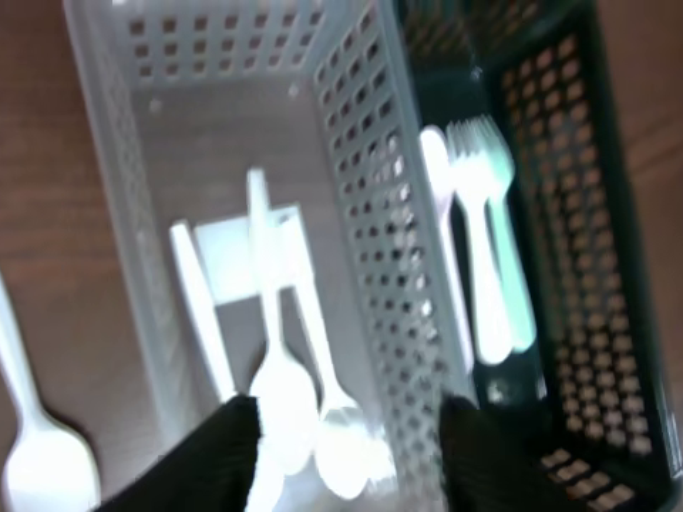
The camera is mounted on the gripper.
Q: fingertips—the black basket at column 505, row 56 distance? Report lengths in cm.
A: The black basket at column 505, row 56 is 26.4 cm away.
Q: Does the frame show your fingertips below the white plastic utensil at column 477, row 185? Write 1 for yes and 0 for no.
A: 1.
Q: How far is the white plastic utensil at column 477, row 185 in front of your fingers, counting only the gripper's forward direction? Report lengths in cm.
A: Something like 21.1 cm.
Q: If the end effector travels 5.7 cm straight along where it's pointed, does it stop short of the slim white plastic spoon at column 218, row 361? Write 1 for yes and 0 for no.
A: 1
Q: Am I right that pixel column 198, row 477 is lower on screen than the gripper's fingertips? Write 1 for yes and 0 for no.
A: 1.
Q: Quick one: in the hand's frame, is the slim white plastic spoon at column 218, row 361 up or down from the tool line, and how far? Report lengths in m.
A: Move 0.092 m down.
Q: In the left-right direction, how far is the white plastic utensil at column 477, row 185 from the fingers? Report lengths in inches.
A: About 3.4 in right.
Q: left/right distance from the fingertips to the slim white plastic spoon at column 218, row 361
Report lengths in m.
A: Approximately 0.068 m left.
